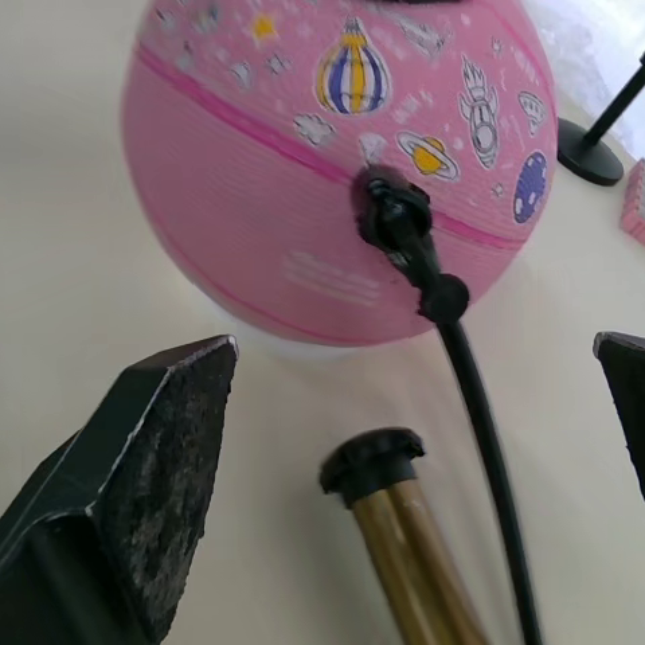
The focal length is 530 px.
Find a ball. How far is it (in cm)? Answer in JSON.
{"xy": [262, 101], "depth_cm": 15.0}
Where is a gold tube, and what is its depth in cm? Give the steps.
Pixel: (417, 571)
Endpoints: (383, 587), (450, 559)
Apparent span = √((450 − 383)² + (587 − 559)²) = 73 px
Actual span ≈ 2.6 cm
Depth = focal length × actual span ÷ apparent span = 530 × 2.6 ÷ 73 = 18.9 cm
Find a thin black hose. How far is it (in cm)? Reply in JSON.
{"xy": [453, 336], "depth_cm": 16.2}
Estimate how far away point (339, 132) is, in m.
0.15
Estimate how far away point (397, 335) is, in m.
0.21
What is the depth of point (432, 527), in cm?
19.1
